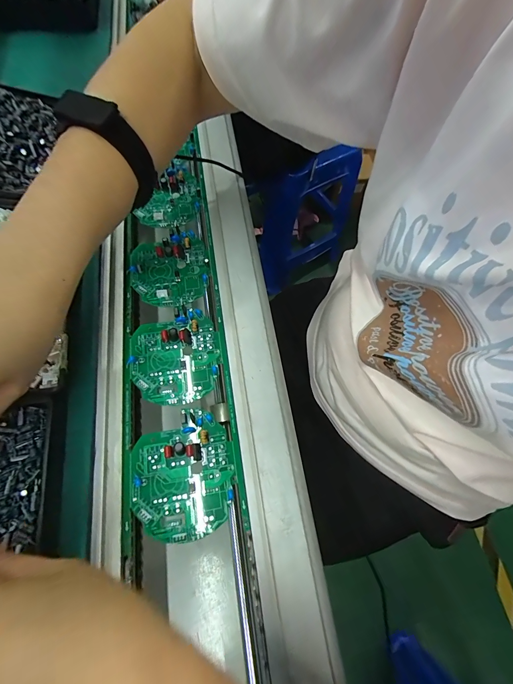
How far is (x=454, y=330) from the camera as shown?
215 millimetres

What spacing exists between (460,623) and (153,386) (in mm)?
1130

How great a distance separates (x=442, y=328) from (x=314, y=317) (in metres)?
0.230

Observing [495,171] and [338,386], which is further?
[338,386]

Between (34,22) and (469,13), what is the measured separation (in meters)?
0.605

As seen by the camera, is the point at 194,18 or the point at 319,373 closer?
the point at 194,18

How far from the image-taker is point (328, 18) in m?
0.198

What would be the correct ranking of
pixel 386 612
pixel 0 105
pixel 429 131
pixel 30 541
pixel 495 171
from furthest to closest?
pixel 386 612 → pixel 0 105 → pixel 429 131 → pixel 30 541 → pixel 495 171

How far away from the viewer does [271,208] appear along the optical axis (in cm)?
81.8

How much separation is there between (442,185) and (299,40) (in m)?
0.142

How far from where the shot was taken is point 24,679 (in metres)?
0.099

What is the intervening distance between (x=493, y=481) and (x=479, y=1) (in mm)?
342

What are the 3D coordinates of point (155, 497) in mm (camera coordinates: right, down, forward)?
(-81, 124, 241)

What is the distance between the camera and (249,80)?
9.23 inches

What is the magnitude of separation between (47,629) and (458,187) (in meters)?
0.295

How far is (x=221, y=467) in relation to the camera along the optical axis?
254mm

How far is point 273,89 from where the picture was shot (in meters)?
0.237

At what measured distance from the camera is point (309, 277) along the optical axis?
1241 millimetres

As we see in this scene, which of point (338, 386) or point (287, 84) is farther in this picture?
point (338, 386)

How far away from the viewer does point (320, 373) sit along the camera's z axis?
39.0 centimetres

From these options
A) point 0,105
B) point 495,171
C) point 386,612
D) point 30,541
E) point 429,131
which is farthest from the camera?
point 386,612

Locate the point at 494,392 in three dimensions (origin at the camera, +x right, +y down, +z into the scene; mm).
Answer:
(132, 28, 167)

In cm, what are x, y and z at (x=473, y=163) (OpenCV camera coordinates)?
(13.1, -10.8, 18.3)
